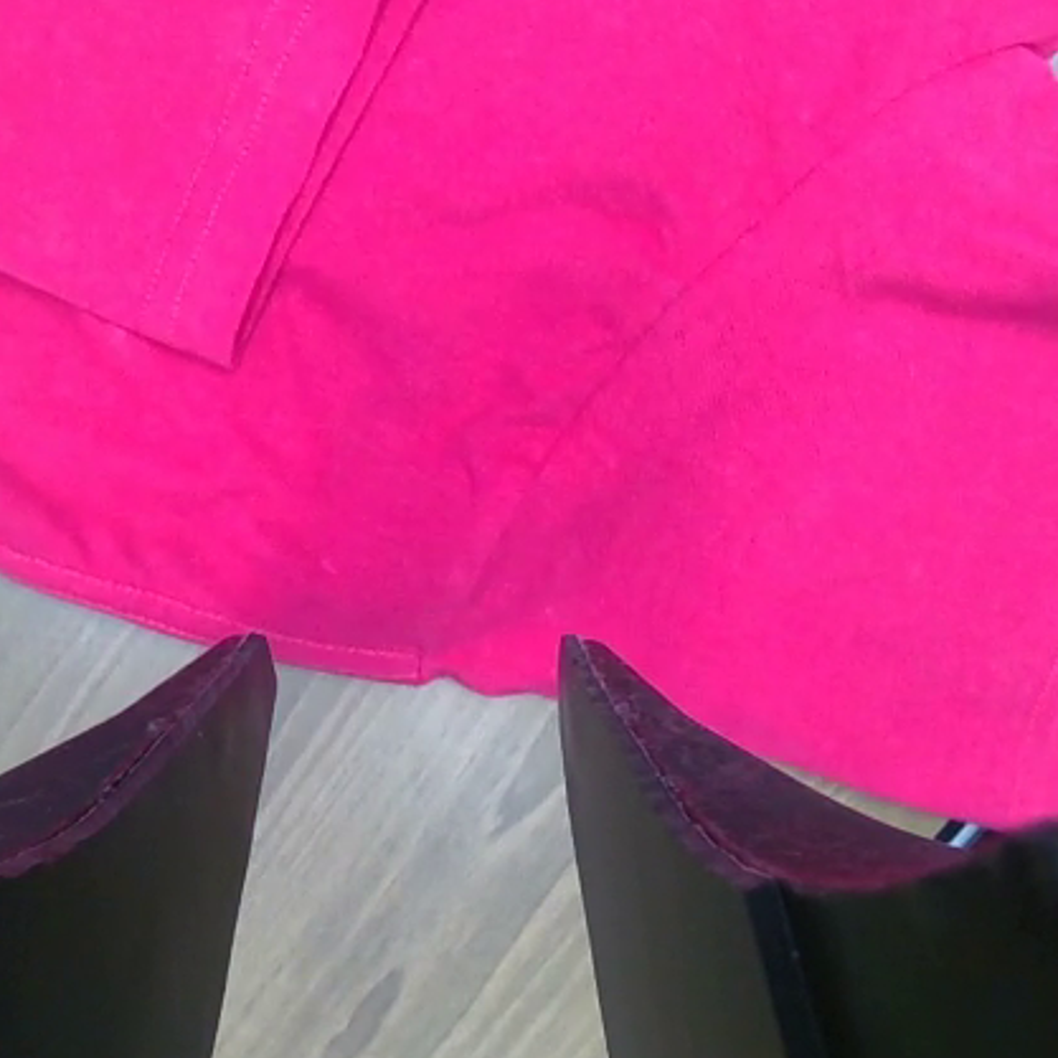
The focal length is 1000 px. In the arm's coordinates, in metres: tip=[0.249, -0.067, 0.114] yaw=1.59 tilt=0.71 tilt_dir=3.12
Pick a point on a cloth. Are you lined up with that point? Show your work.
Cloth: at (683, 293)
Spot straight below the gripper: (417, 538)
Offset right in the image ~ 0.066 m
Offset up in the image ~ 0.059 m
Image right, in the arm's axes = (cos(yaw), sin(yaw)) = (cos(1.59), sin(1.59)) = (-0.019, 1.000)
Image up, in the arm's axes = (-sin(yaw), cos(yaw)) = (-1.000, -0.019)
Move = offset right * image right + offset up * image up = 0.066 * (-0.019, 1.000) + 0.059 * (-1.000, -0.019) = (-0.060, 0.065) m
New position = tip + move = (0.249, -0.067) + (-0.060, 0.065) = (0.189, -0.002) m
Length of the move = sqrt((-0.060)**2 + 0.065**2) = 0.088 m
Lined up (within 0.02 m)? 0.088 >= 0.02, so no
